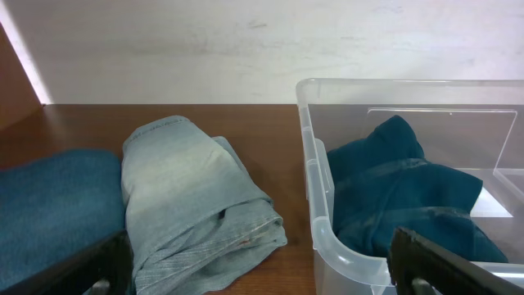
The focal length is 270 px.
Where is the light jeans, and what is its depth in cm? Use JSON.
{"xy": [206, 229], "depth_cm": 25.7}
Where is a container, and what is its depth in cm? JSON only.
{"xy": [464, 119], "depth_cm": 35.7}
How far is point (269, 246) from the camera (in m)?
0.27
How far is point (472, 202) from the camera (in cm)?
24.8
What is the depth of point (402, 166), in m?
0.27
